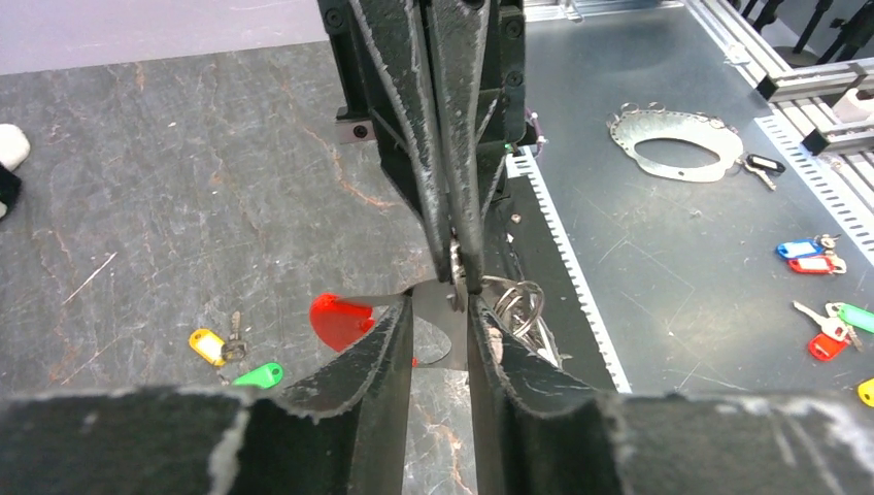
remaining stroke from the fingertips to the yellow key at pixel (204, 340): 12.7 centimeters
the yellow key at pixel (204, 340) left/right from fingers: left: 23.2 centimeters
